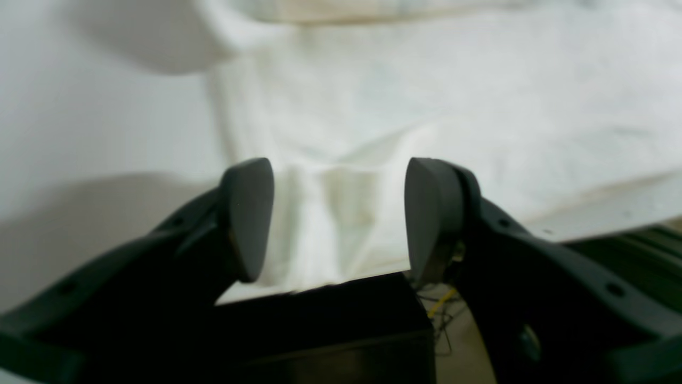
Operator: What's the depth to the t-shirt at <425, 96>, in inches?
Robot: Roughly 6.2 inches from the viewpoint.
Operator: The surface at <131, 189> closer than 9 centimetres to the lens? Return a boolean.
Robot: False
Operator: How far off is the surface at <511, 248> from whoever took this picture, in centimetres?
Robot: About 6.9 centimetres.
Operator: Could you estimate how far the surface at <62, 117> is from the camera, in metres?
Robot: It's 0.147 metres away.
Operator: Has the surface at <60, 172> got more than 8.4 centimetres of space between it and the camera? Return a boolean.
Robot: True
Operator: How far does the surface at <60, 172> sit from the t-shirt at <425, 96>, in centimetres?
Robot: Roughly 20.1 centimetres.
